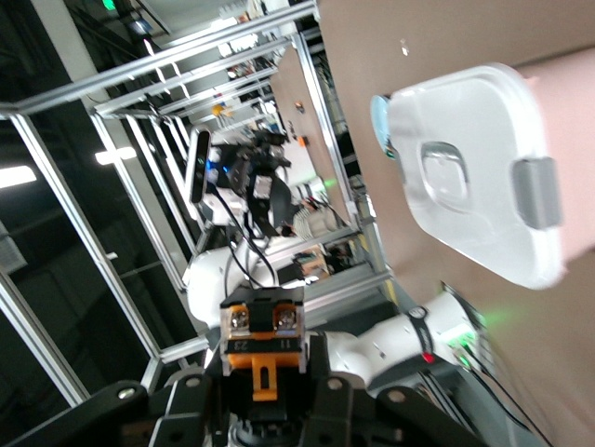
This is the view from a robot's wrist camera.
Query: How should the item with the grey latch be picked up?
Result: Grip it gently by its opposite sides, keeping clear of the latch so that it doesn't pop open.
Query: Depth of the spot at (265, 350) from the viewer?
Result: 12.4 centimeters
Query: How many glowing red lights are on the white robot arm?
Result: There is one glowing red light on the white robot arm.
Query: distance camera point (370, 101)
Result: 110.9 centimeters
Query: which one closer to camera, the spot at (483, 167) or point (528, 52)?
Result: the spot at (483, 167)
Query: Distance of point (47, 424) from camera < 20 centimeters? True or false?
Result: true
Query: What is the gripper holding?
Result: The gripper doesn't appear to be holding anything.
